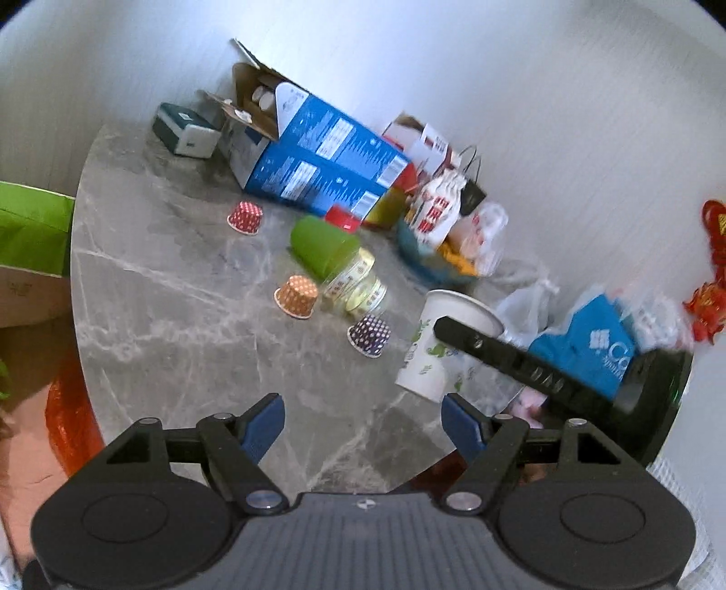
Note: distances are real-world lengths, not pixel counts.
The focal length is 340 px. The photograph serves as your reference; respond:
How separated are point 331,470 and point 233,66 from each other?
30.26 inches

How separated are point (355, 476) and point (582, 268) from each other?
1.047 meters

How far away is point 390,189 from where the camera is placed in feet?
2.578

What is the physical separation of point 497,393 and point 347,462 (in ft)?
1.294

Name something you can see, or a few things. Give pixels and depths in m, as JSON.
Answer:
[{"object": "purple dotted muffin cup", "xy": [370, 335], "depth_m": 0.399}, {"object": "green tumbler", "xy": [322, 245], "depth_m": 0.449}, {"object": "marble table", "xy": [182, 327], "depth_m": 0.263}, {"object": "blue carton", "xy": [318, 159], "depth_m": 0.574}]

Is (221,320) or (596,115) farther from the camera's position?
(596,115)

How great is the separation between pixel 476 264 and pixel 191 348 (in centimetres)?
69.2

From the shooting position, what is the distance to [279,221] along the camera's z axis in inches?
21.38

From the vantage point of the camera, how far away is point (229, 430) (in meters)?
0.099

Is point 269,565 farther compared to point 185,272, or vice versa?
point 185,272

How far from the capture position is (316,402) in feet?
0.981

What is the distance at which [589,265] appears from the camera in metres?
0.925

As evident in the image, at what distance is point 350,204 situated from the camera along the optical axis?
27.96 inches

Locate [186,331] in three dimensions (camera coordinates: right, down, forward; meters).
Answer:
(-0.151, 0.008, 0.263)

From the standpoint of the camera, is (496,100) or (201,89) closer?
(201,89)

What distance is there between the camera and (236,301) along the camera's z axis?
0.334 meters

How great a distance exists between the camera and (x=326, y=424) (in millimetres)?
288

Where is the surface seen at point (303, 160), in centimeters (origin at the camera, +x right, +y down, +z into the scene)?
(-10.7, -29.4, 55.9)
